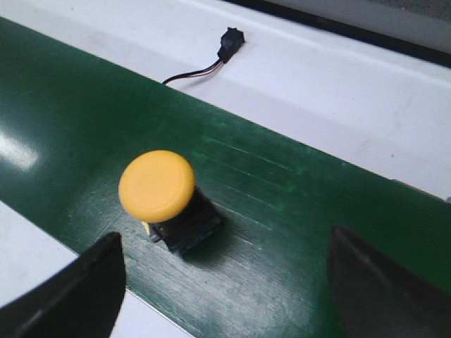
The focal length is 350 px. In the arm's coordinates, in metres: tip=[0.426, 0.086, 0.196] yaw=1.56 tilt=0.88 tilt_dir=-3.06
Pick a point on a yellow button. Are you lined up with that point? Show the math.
Yellow button: pixel (157, 183)
Spot straight below the gripper: (252, 302)
Offset right in the image ≈ -0.039 m
Offset up in the image ≈ 0.046 m
Image right, in the arm's axes = (cos(yaw), sin(yaw)) = (cos(1.56), sin(1.56)) = (0.011, 1.000)
Image up, in the arm's axes = (-sin(yaw), cos(yaw)) = (-1.000, 0.011)
Move = offset right * image right + offset up * image up = -0.039 * (0.011, 1.000) + 0.046 * (-1.000, 0.011) = (-0.046, -0.038) m
New position = tip + move = (0.426, 0.086) + (-0.046, -0.038) = (0.380, 0.048) m
Length of the move = sqrt((-0.046)^2 + (-0.038)^2) = 0.060 m
Lined up (within 0.02 m)? 0.060 >= 0.02, so no
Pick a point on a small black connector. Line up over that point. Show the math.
Small black connector: pixel (232, 40)
Spot straight below the gripper: (252, 302)
Offset right in the image ≈ -0.010 m
Offset up in the image ≈ 0.276 m
Image right, in the arm's axes = (cos(yaw), sin(yaw)) = (cos(1.56), sin(1.56)) = (0.011, 1.000)
Image up, in the arm's axes = (-sin(yaw), cos(yaw)) = (-1.000, 0.011)
Move = offset right * image right + offset up * image up = -0.010 * (0.011, 1.000) + 0.276 * (-1.000, 0.011) = (-0.276, -0.007) m
New position = tip + move = (0.426, 0.086) + (-0.276, -0.007) = (0.150, 0.079) m
Length of the move = sqrt((-0.276)^2 + (-0.007)^2) = 0.276 m
Lined up before moving (within 0.02 m)? 0.276 >= 0.02, so no
